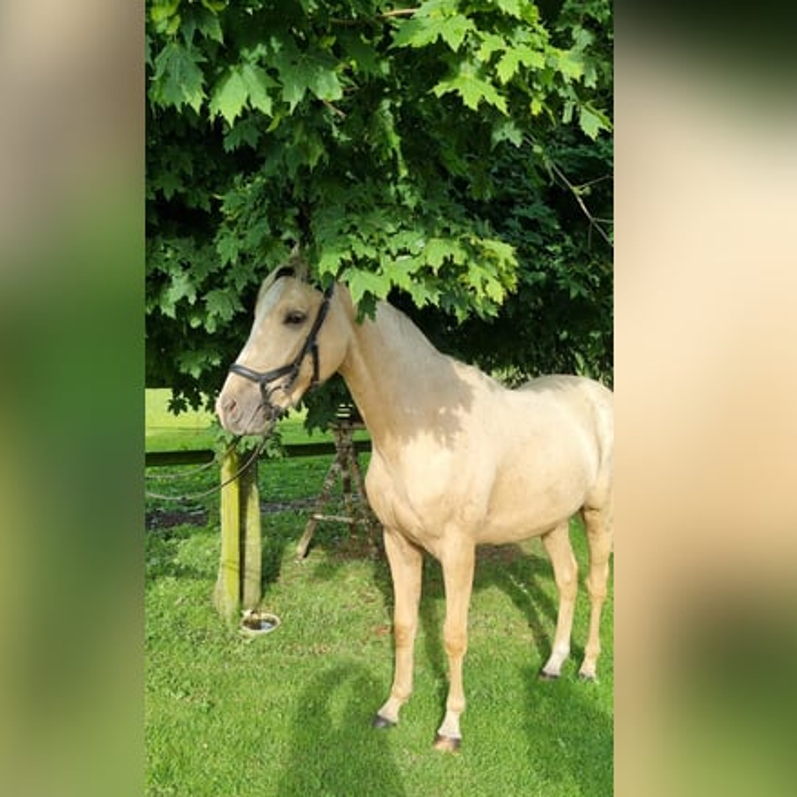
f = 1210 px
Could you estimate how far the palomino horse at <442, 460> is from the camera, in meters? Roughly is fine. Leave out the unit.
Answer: 4.22
